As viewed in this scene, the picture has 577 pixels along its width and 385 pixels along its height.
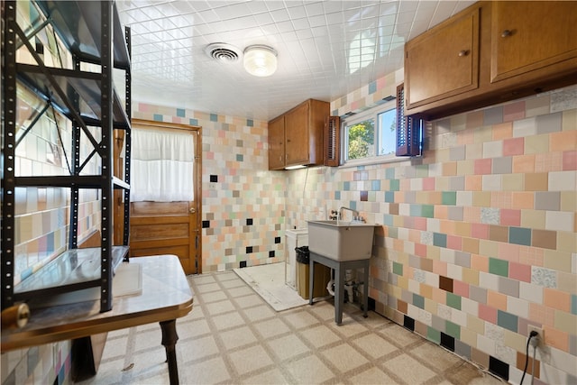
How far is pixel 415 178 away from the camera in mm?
2100

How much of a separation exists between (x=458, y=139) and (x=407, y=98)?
0.46 meters

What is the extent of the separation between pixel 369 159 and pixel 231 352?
6.77 feet

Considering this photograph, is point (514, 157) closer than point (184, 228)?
Yes

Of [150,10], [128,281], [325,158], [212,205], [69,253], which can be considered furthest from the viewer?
[212,205]

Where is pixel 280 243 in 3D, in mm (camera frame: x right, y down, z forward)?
(-123, 826, 4164)

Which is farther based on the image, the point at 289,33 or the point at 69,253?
the point at 289,33

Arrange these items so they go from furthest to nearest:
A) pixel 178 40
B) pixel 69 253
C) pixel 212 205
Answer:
pixel 212 205
pixel 178 40
pixel 69 253

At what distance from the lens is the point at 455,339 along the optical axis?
5.97 ft

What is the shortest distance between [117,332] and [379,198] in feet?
8.24

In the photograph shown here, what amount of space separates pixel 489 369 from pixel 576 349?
0.50 meters

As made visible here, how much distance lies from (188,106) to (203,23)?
1838 millimetres

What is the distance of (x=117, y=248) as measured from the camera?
4.84 feet

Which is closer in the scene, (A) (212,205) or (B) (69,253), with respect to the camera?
(B) (69,253)

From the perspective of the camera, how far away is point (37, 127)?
1.08 metres

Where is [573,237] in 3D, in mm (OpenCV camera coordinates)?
(1452, 229, 1318)

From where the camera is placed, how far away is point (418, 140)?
2010 mm

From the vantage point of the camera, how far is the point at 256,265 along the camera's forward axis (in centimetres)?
393

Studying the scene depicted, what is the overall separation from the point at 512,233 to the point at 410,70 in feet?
4.10

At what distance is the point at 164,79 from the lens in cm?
257

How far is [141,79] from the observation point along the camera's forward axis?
2.58 meters

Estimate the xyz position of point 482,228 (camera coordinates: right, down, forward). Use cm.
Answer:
(126, 23, 168)

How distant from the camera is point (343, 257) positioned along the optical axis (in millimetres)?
2240
